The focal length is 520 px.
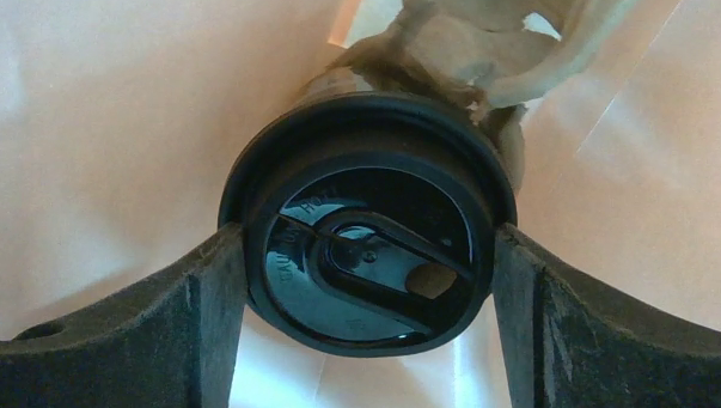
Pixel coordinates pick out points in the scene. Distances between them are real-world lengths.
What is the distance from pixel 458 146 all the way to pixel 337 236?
0.042m

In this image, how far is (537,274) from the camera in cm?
10.5

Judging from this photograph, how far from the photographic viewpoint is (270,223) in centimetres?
13.8

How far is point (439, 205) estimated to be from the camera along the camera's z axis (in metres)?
0.142

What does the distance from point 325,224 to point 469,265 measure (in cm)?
4.3

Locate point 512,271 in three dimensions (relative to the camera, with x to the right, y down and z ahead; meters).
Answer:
(0.037, 0.016, 0.125)

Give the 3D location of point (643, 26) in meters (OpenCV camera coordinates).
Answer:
(0.141, -0.088, 0.249)

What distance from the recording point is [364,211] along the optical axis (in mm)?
140

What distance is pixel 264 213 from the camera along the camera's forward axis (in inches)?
5.42

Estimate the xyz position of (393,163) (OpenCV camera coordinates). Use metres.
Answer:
(0.009, -0.010, 0.131)

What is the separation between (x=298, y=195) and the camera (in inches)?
5.44

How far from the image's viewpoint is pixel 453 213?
0.468 ft

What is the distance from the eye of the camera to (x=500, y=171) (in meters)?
0.146

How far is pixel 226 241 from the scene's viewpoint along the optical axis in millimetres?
131

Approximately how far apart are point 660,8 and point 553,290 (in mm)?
221
